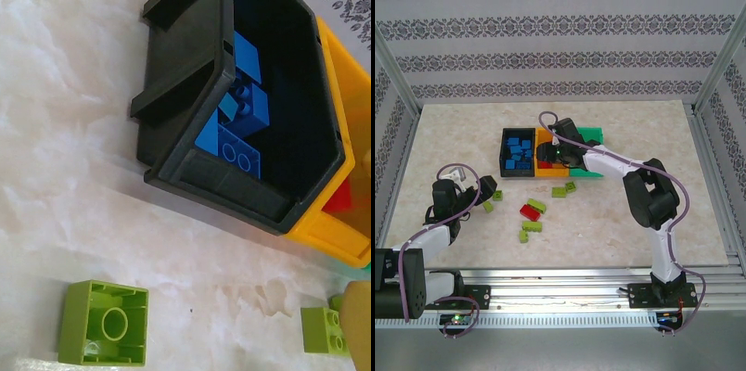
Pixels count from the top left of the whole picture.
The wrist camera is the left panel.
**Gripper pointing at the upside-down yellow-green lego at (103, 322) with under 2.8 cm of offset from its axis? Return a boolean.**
False

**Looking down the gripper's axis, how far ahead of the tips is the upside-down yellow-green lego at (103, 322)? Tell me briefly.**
The approach-axis offset between the TCP and the upside-down yellow-green lego at (103, 322) is 3.7 cm.

